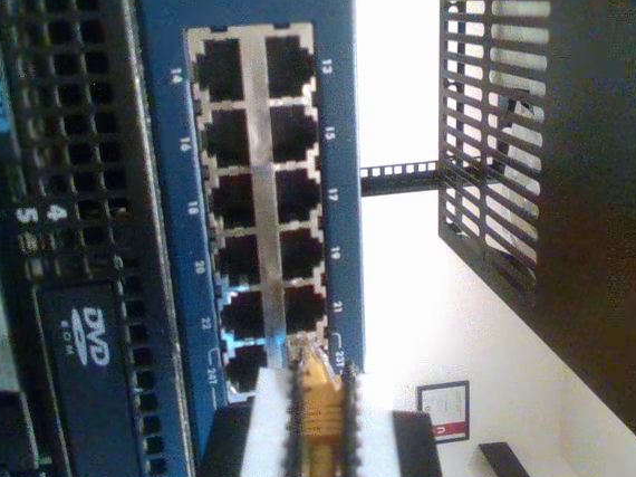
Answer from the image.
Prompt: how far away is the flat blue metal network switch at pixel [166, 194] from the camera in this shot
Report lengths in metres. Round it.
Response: 0.15 metres

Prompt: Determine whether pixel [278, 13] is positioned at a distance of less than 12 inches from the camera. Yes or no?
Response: Yes

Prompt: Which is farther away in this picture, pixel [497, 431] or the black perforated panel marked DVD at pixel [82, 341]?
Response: Pixel [497, 431]

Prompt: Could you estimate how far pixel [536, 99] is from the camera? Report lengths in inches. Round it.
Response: 16 inches

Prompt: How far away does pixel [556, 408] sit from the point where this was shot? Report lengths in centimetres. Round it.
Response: 393 centimetres

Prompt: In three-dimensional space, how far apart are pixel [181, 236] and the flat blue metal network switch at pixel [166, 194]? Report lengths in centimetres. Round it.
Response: 1 centimetre

